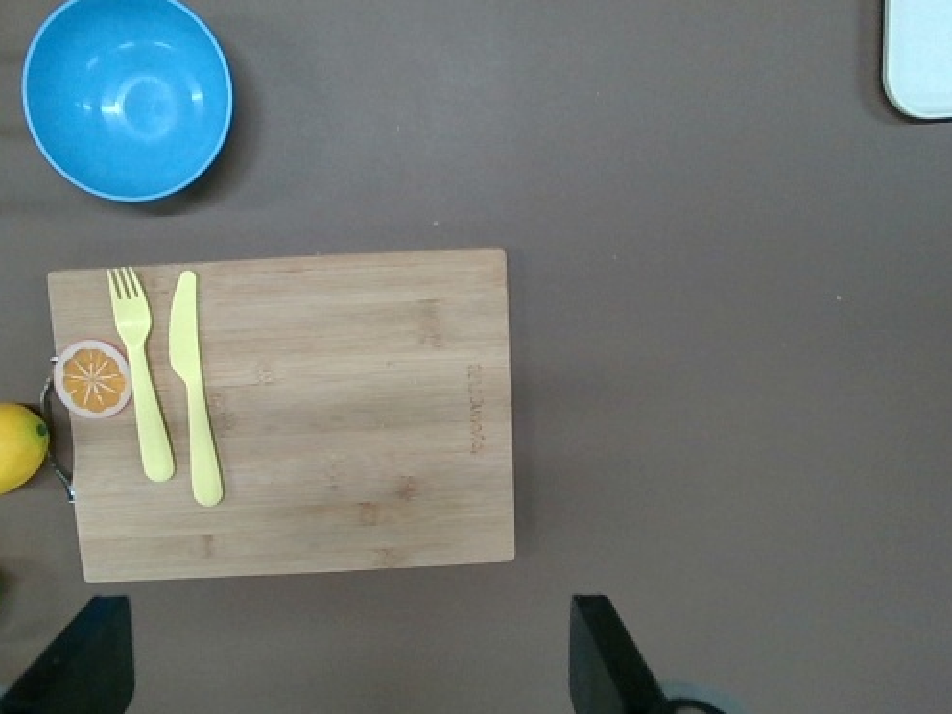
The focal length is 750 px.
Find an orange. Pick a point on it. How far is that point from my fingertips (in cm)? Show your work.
Where the fingertips would meet: pixel (353, 611), depth ≈ 16.4 cm
Orange: pixel (93, 384), depth ≈ 54.0 cm
Forward = object depth − fingertip depth = 54.0 − 16.4 = 37.6 cm
Right of the fingertips ≈ -21.3 cm
Down from the fingertips ≈ -2.3 cm
Distance = √(forward² + right² + down²) = √(37.6² + (-21.3)² + (-2.3)²) = 43.3 cm
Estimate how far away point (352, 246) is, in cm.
54.5
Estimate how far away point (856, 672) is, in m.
0.599
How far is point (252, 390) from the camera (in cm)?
54.5
